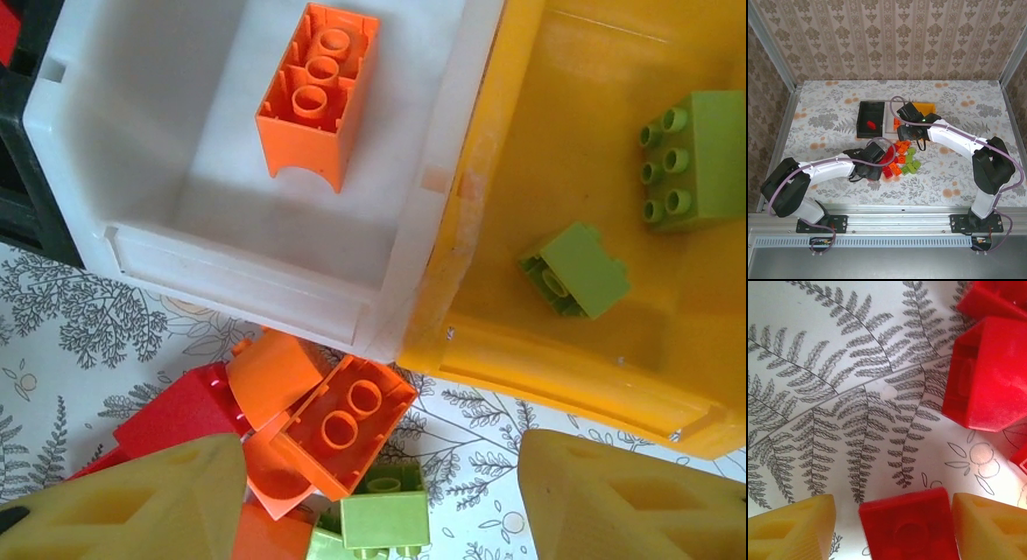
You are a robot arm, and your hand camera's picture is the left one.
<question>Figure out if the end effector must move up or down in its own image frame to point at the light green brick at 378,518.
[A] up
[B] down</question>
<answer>B</answer>
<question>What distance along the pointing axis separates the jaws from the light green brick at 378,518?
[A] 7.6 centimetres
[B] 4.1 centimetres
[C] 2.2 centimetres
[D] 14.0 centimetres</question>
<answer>B</answer>
